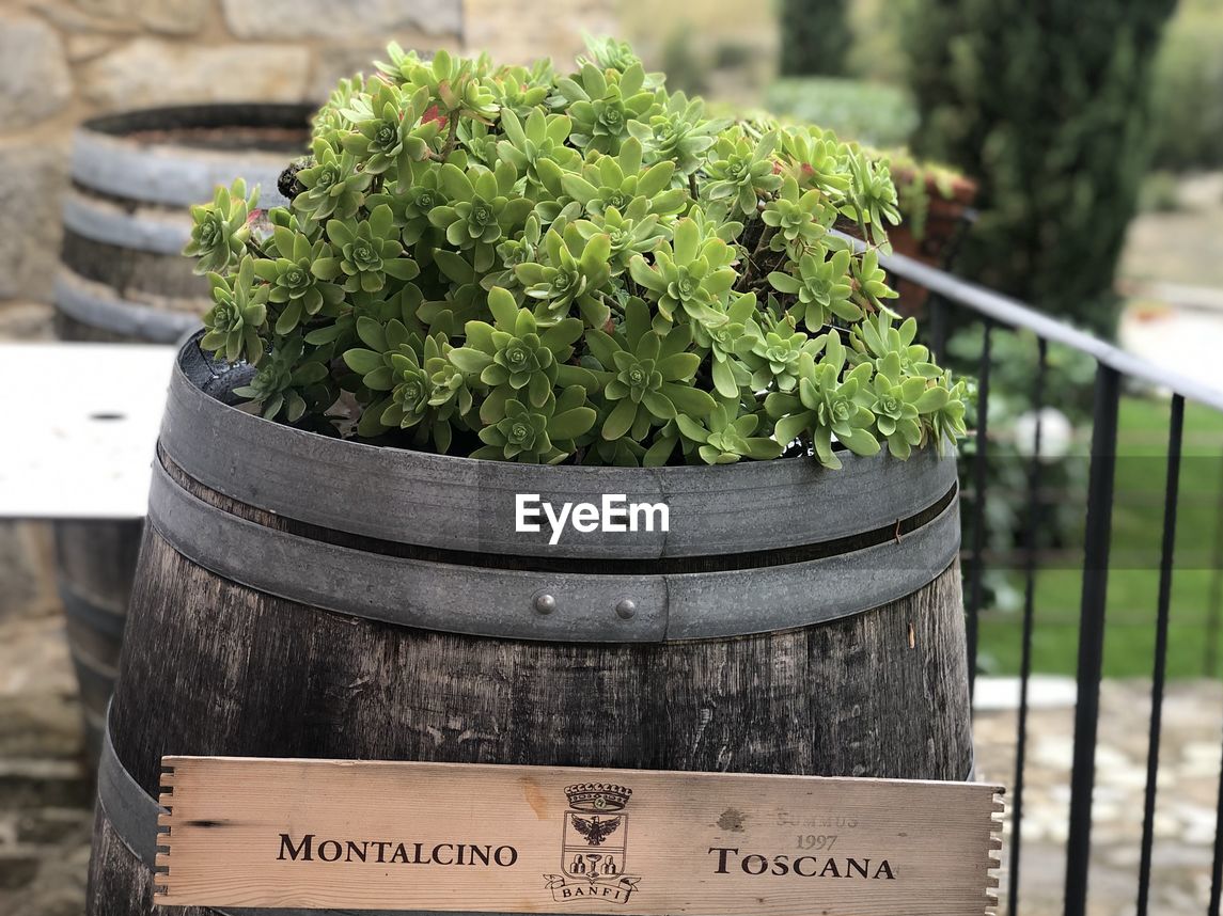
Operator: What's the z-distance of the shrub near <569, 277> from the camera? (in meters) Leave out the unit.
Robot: 1.622
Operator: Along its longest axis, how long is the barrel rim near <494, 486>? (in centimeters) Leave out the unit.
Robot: 54.9
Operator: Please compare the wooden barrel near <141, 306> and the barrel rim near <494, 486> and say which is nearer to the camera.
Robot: barrel rim
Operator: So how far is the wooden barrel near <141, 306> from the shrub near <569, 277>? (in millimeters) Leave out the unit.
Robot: 1327
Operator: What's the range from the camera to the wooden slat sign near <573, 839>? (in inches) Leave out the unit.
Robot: 64.9
